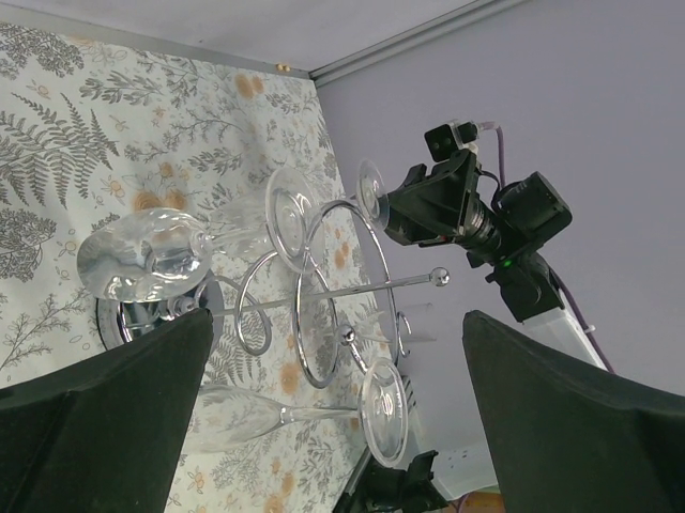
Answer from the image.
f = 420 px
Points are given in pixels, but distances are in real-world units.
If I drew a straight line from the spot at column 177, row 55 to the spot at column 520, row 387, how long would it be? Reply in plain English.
The distance separating the spot at column 177, row 55 and the spot at column 520, row 387 is roughly 58.1 centimetres.
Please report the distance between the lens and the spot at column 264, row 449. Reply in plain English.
From the viewpoint of this photo, the spot at column 264, row 449 is 54.9 centimetres away.
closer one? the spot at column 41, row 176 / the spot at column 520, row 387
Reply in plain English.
Of the spot at column 520, row 387 and the spot at column 41, row 176, the one nearer the lens is the spot at column 520, row 387.
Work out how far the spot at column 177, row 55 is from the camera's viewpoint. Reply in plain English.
The estimated depth of the spot at column 177, row 55 from the camera is 52.9 centimetres.
